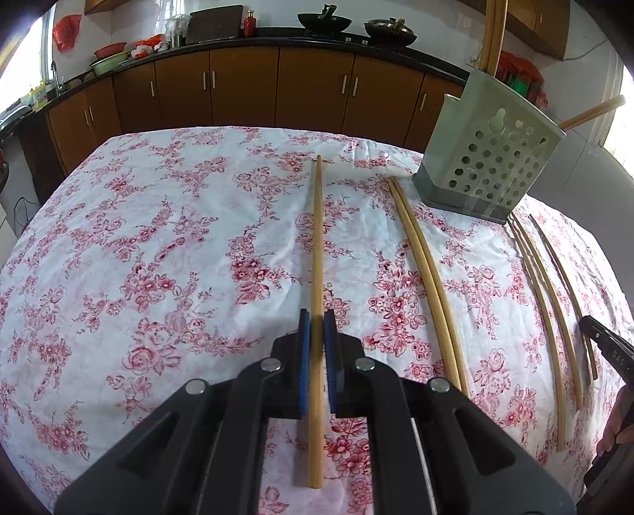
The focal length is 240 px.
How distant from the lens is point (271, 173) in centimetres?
21.0

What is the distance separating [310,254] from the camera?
6.18 inches

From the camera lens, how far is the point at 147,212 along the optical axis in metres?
0.162

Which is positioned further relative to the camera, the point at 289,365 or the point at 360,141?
the point at 360,141

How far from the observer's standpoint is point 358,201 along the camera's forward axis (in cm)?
20.1

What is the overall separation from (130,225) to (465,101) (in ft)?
0.932

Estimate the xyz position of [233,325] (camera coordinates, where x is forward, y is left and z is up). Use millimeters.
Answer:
(120, 43, -35)

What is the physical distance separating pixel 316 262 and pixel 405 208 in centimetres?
10.4

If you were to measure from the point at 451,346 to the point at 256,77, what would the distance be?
1336mm

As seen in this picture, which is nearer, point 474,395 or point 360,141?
point 474,395

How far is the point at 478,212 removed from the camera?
0.214m

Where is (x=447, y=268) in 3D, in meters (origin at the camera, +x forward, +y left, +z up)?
(0.166, -0.101, -0.008)

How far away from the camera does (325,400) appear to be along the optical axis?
0.103 metres

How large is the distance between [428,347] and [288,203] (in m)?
0.143

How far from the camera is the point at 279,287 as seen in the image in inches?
5.44

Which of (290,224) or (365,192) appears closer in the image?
(290,224)

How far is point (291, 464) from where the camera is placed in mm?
80

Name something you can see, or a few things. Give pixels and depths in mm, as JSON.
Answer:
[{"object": "pale green perforated utensil holder", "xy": [492, 154], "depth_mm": 160}]
